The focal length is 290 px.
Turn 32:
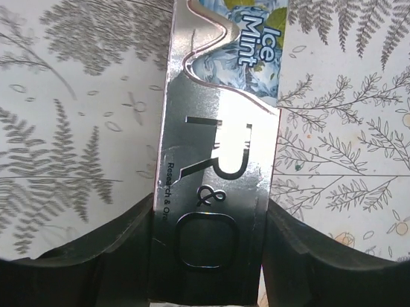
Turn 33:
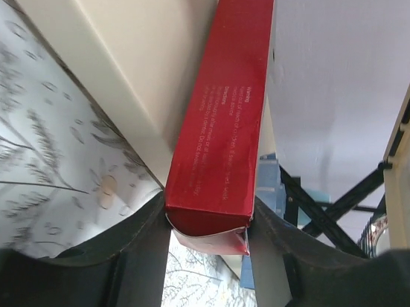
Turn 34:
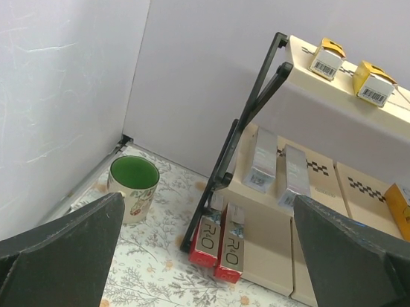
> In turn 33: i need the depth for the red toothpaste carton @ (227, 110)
Close to 15.0 cm.
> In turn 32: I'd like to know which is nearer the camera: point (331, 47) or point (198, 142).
Point (198, 142) is nearer the lens.
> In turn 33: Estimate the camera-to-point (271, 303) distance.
Roughly 8.9 cm from the viewpoint.
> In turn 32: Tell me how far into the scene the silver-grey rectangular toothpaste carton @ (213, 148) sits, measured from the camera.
Depth: 12.1 cm.
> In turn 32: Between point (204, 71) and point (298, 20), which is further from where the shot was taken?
Point (298, 20) is deeper.
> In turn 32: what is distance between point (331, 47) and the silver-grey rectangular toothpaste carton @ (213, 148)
roughly 12.5 cm
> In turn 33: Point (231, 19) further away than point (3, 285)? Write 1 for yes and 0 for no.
1
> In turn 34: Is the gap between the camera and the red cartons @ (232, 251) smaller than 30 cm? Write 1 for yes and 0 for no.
0
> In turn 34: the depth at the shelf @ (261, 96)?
The camera is 47.8 cm from the shelf @ (261, 96).
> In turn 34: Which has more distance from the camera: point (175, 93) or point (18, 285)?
I think point (175, 93).
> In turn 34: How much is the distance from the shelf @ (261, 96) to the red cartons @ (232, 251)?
Close to 30.8 cm.
